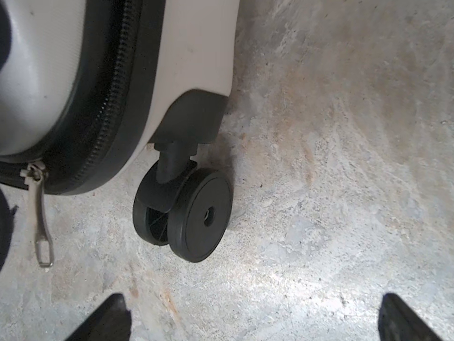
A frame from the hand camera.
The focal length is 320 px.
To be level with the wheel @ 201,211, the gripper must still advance ten centimetres.
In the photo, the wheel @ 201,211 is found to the left of the gripper.
